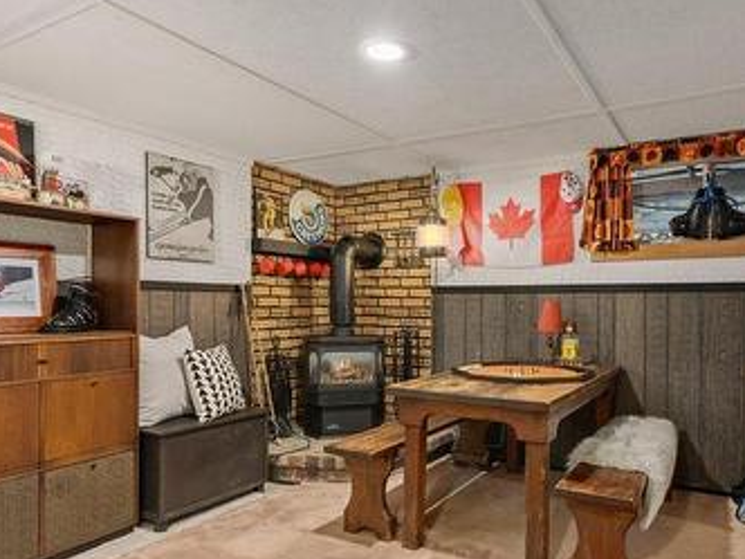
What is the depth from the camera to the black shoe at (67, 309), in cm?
312.3
